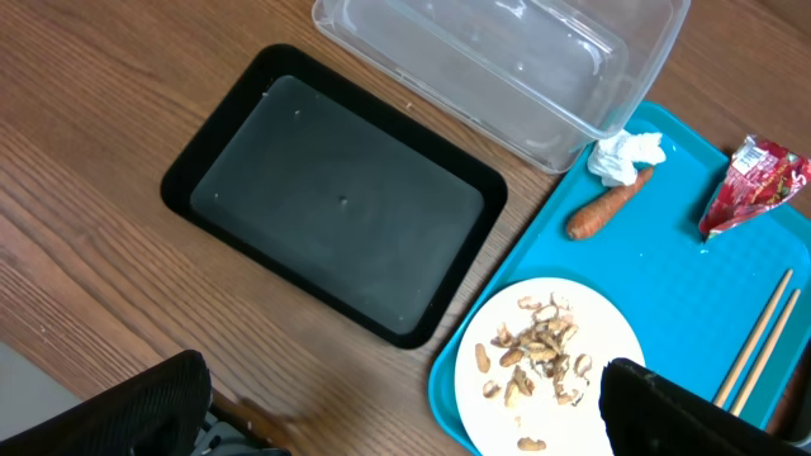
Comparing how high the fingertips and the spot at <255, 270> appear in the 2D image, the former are lower.
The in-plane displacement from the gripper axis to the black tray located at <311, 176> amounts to 9 cm to the left and 6 cm down.
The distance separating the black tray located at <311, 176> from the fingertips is 33 cm.
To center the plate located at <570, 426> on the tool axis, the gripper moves 15 cm to the right and 26 cm down.
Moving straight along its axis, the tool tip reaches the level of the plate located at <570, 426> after 19 cm.
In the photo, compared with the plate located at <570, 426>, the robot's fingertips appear higher.
